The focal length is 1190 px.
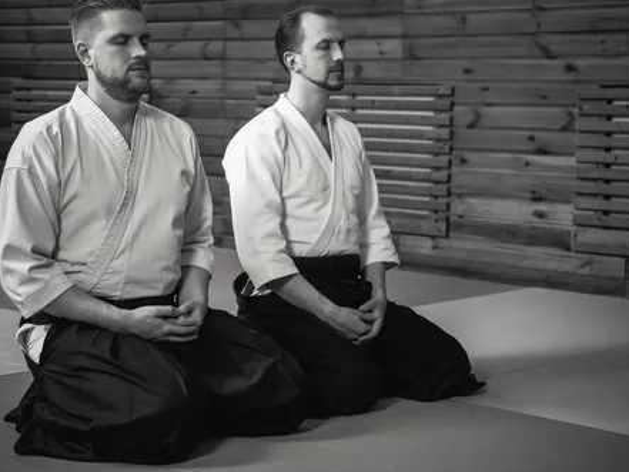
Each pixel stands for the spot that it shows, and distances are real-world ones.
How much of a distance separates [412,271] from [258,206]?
2913 mm

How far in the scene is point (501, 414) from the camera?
3.49 meters

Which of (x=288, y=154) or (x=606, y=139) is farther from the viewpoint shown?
(x=606, y=139)

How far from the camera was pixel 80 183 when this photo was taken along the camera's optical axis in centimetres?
315

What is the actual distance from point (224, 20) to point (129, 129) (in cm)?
412

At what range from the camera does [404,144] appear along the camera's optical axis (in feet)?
21.2

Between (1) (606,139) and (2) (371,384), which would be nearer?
(2) (371,384)

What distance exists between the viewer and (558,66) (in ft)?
18.9

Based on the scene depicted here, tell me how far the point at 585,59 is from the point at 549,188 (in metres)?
0.66

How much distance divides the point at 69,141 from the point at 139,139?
20 cm

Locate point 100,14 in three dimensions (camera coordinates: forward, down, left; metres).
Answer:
(3.17, -0.59, 0.57)

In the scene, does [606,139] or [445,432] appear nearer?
[445,432]

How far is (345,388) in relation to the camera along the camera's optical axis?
3466 millimetres

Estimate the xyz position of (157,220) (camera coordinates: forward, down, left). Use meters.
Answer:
(3.24, -0.04, 0.43)

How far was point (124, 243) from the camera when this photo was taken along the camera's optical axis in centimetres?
318

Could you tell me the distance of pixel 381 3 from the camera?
644 cm

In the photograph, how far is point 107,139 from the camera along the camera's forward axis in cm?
321

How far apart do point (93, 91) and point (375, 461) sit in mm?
1253

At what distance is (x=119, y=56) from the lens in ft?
10.4

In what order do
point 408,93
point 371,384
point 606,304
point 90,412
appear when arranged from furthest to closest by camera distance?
point 408,93, point 606,304, point 371,384, point 90,412

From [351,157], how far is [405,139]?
2659mm

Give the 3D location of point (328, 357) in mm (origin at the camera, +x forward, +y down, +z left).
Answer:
(3543, 361, -43)

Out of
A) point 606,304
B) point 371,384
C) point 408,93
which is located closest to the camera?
point 371,384
